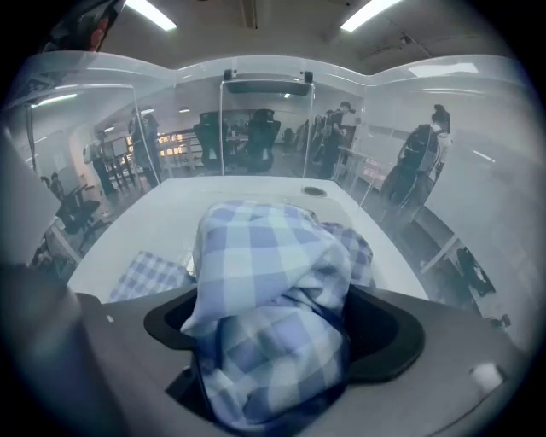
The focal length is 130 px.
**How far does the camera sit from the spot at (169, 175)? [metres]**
Somewhere near 1.057 metres.

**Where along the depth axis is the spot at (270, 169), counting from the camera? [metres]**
I'd say 1.134 metres.

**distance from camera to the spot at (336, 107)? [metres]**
Approximately 0.831 metres.

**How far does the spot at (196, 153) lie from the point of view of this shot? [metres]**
Looks like 0.993 metres.

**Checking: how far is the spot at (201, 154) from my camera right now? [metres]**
Somewhere near 1.007 metres.

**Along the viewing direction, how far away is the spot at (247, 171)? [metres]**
Roughly 1.123 metres from the viewpoint.

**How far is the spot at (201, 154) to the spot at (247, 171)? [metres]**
Best guess: 0.458 metres.

